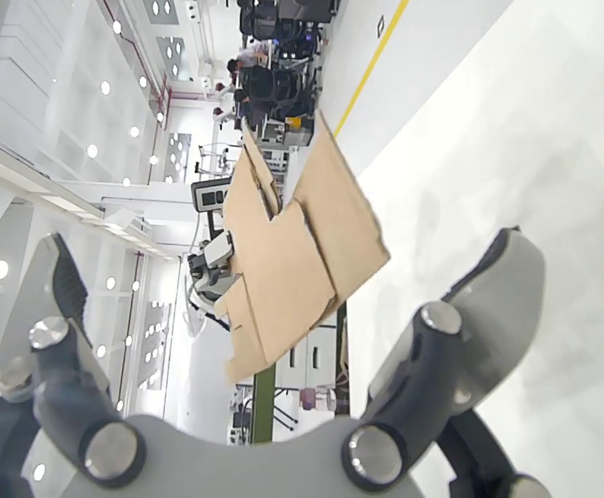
Seen from the camera, the surface at column 69, row 103 lies at a depth of 4.97 m.
The table at column 569, row 132 has a depth from the camera of 0.26 m.
The surface at column 441, row 394 appears at a camera distance of 0.08 m.
The surface at column 176, row 171 sits 7.10 m from the camera.
Relative to the camera, the surface at column 102, row 324 sits at a depth of 6.58 m.
Straight-line distance, the surface at column 49, row 194 to the table at column 569, row 132: 5.62 m.
In this photo, of the surface at column 586, row 64 and the surface at column 49, row 194, the more distant one is the surface at column 49, row 194.
In this image, the depth of the surface at column 241, row 458 is roughly 0.06 m.
